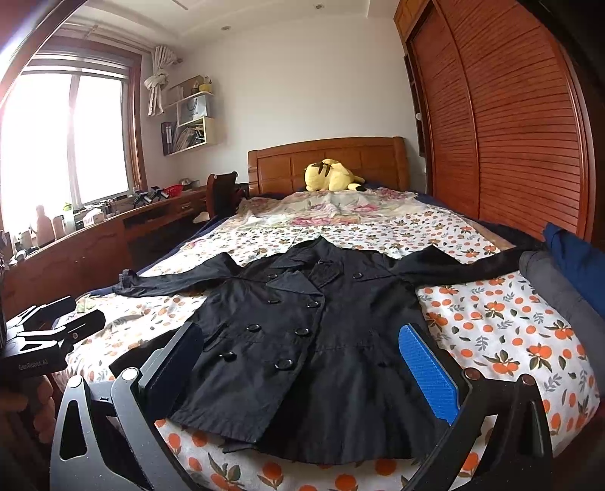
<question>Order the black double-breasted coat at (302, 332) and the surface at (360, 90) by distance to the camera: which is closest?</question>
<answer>black double-breasted coat at (302, 332)</answer>
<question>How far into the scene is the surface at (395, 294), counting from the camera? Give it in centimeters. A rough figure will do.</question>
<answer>35</answer>
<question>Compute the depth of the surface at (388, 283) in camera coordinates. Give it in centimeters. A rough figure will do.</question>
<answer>38</answer>
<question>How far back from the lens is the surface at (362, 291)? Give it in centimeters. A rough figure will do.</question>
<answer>38</answer>
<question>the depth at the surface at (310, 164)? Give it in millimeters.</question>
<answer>2103</answer>
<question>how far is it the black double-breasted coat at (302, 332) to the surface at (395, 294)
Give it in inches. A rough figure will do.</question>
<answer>6</answer>
